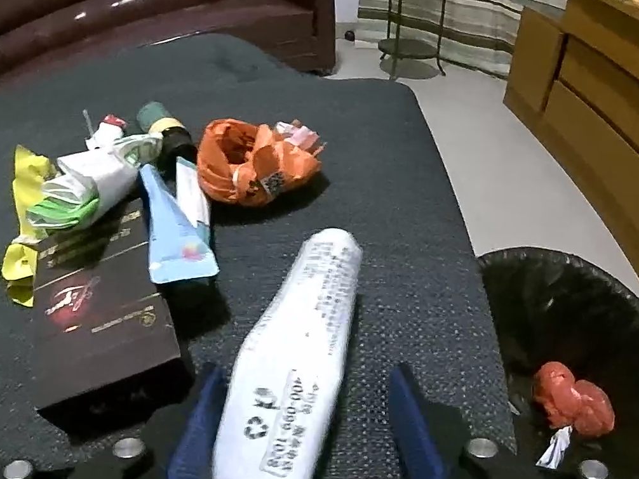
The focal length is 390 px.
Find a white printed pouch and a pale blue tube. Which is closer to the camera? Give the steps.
White printed pouch: at (291, 393), depth ~ 8.7 cm
Pale blue tube: at (174, 235), depth ~ 12.2 cm
Comparison: 8.7 < 12.2
Closer to the camera: white printed pouch
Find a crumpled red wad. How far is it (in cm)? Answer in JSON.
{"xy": [570, 396], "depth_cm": 27.1}
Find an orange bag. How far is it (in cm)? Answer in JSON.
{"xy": [254, 161], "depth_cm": 14.9}
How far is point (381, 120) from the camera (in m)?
0.220
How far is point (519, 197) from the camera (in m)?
1.031
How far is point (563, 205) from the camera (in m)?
1.008
